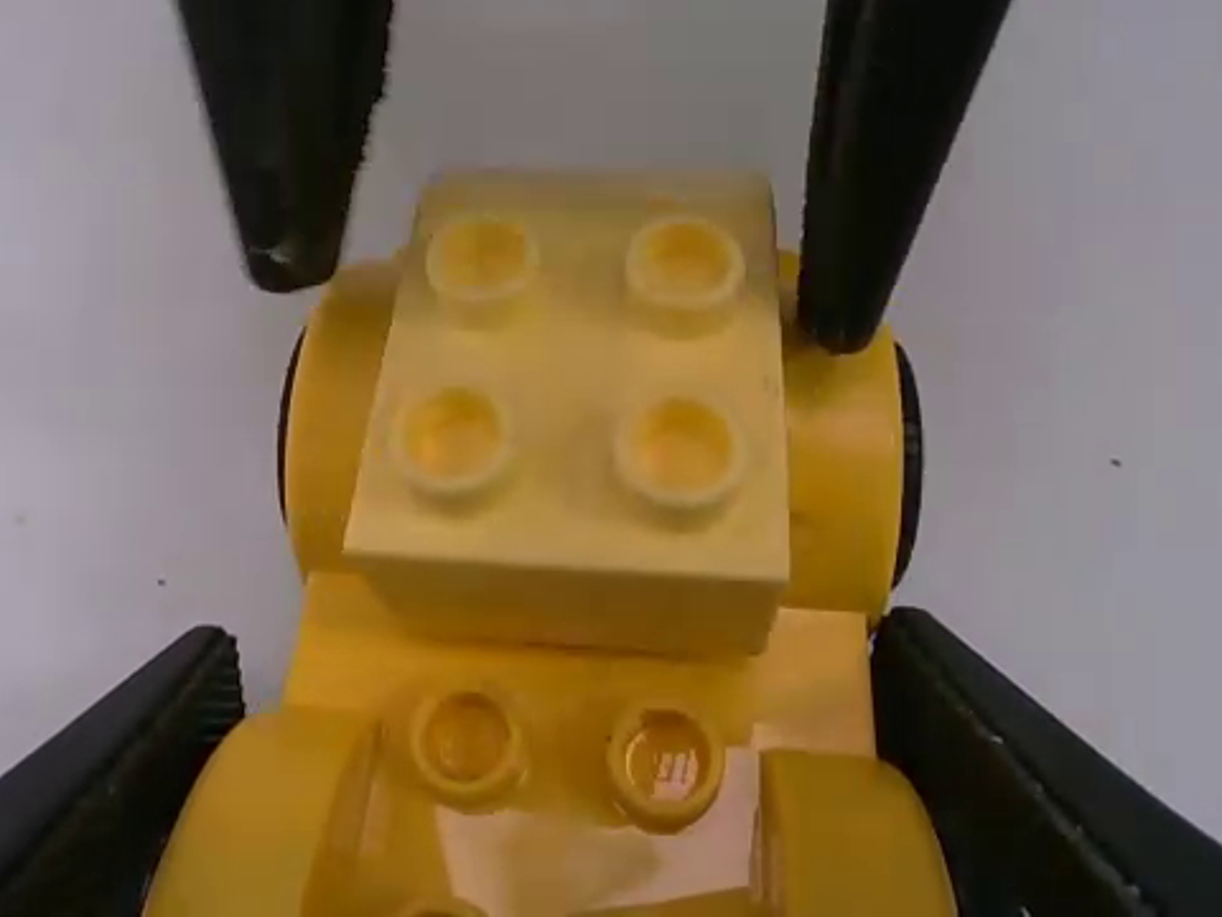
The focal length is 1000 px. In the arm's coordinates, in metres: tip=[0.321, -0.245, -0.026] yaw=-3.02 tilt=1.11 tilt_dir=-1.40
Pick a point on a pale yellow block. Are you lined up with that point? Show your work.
Pale yellow block: pixel (563, 342)
Spot straight below the gripper: (551, 676)
Error right in the picture: about 0.004 m
Error up in the picture: about 0.017 m
Picture right, in the arm's axes = (cos(yaw), sin(yaw)) = (cos(-3.02), sin(-3.02)) = (-0.993, -0.121)
Picture up, in the arm's axes = (-sin(yaw), cos(yaw)) = (0.121, -0.993)
Move = error right * picture right + error up * picture up = 0.004 * (-0.993, -0.121) + 0.017 * (0.121, -0.993) = (-0.002, -0.017) m
Target = tip + move = (0.321, -0.245) + (-0.002, -0.017) = (0.319, -0.262) m
Length of the move = sqrt((-0.002)^2 + (-0.017)^2) = 0.017 m
Lined up (within 0.02 m)? 0.017 < 0.02, so yes
